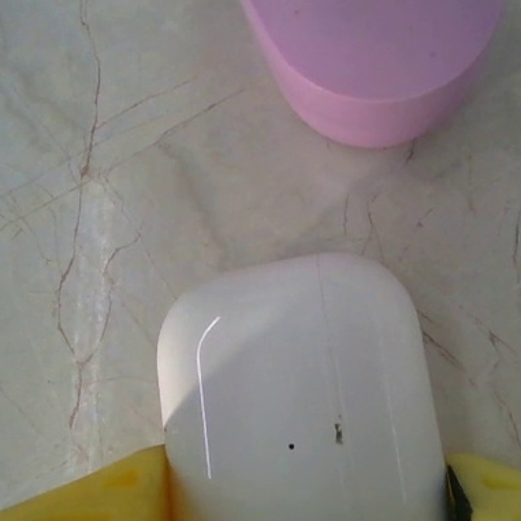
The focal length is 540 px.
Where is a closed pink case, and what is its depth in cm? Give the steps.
Location: (365, 36)
Endpoints: (263, 50), (484, 50)
Apparent size = 484 − 263 = 221 px
Physical size ≈ 3.7 cm
Distance from the camera = focal length × physical size / apparent size = 540 × 3.7 / 221 = 9.0 cm
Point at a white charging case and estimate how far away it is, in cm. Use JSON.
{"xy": [304, 431], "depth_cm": 7.9}
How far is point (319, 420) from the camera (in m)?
0.079
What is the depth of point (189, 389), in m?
0.083
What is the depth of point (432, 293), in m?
0.102
